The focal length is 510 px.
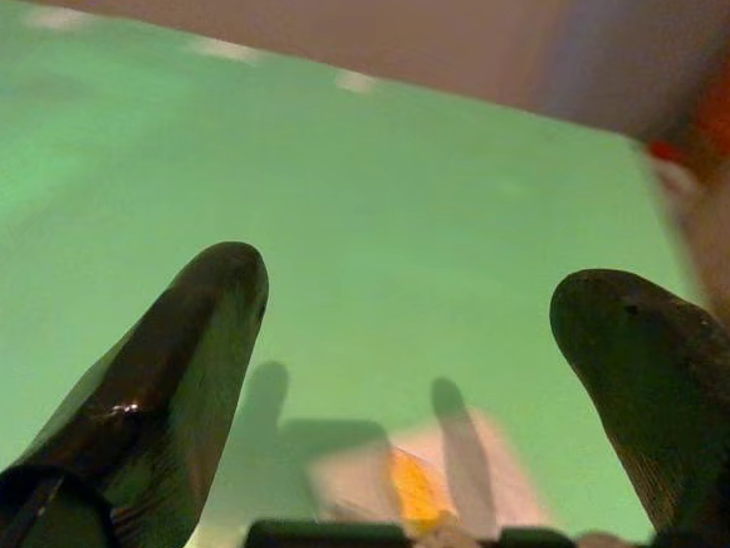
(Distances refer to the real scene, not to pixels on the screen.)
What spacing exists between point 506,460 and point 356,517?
0.062 metres

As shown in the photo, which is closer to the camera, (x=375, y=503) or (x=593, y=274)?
(x=593, y=274)

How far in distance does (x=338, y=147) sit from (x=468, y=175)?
0.290 ft

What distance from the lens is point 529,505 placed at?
182 mm

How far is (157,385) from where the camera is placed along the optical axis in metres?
0.061

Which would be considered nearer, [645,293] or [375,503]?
[645,293]

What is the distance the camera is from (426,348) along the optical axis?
0.758ft

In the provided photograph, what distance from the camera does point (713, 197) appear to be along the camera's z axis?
794 mm

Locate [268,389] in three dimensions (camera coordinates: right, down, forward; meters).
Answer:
(-0.039, 0.046, 0.207)

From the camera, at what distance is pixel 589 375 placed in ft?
0.304

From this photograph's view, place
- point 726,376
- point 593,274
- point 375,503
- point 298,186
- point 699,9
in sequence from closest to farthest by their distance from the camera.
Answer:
point 726,376 < point 593,274 < point 375,503 < point 298,186 < point 699,9

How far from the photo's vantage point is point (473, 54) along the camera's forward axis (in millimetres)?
833

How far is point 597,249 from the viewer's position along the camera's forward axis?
30.3 centimetres

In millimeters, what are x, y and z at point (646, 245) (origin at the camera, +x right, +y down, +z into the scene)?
(176, -18, 312)

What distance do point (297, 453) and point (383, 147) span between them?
8.73 inches

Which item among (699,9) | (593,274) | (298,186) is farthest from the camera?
(699,9)

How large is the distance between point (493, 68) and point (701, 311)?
0.863 m

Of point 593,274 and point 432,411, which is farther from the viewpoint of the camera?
point 432,411

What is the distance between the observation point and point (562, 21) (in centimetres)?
80.5

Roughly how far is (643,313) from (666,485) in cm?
2.4

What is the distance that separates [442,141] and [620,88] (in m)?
0.672

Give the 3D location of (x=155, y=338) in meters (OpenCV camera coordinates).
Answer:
(-0.027, 0.008, 0.067)

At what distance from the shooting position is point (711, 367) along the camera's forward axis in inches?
2.54
